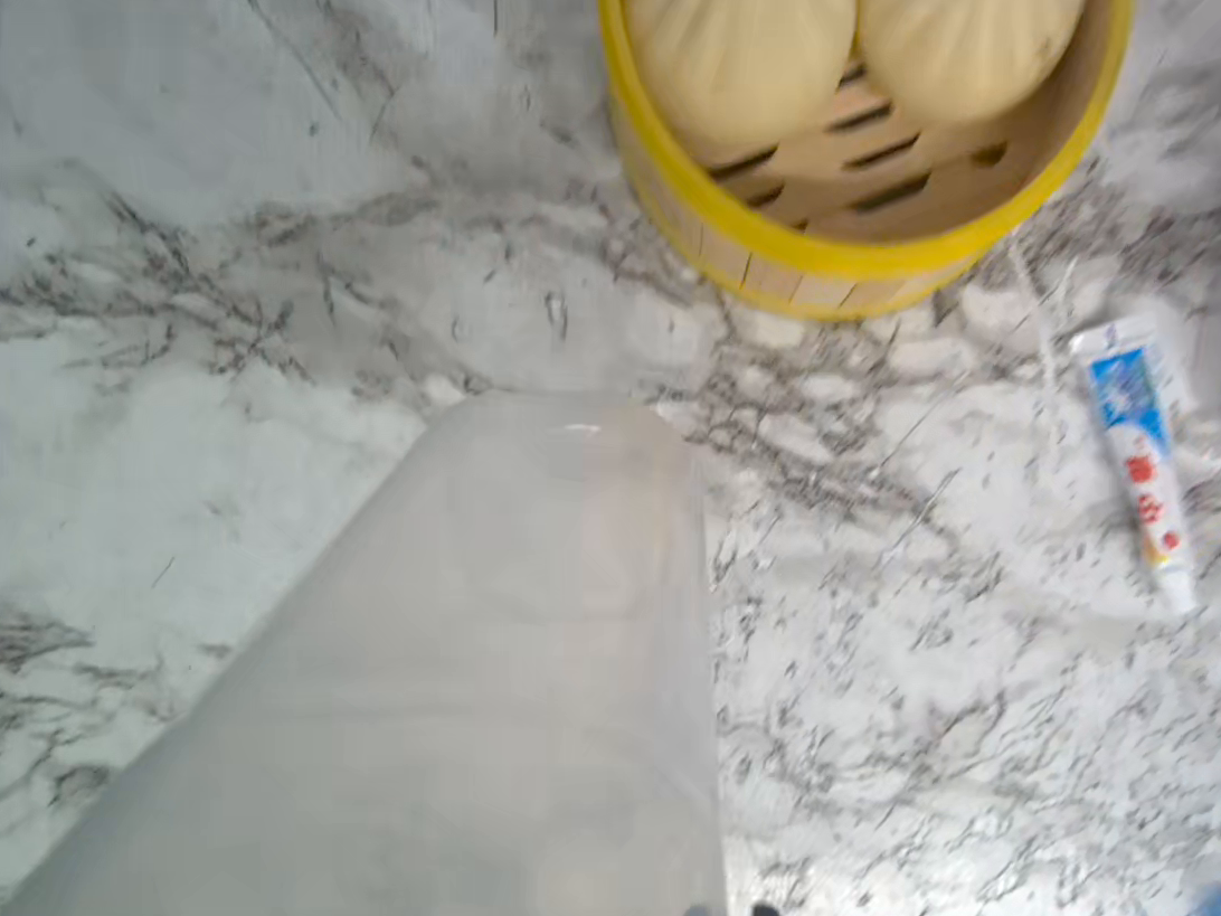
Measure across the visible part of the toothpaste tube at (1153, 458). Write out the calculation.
Actual size ≈ 9.1 cm
Edges: (1106, 324), (1189, 558)
Apparent size = √((1189 - 1106)² + (558 - 324)²) = 248 px
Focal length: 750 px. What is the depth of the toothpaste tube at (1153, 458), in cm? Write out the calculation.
Distance from the camera = focal length · actual size / apparent size = 750 · 9.1 / 248 = 27.5 cm
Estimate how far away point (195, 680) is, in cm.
27.5
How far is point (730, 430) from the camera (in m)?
0.279
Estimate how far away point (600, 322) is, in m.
0.276
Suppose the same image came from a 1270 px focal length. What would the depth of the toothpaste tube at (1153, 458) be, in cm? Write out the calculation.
Distance from the camera = focal length · actual size / apparent size = 1270 · 9.1 / 248 = 46.6 cm
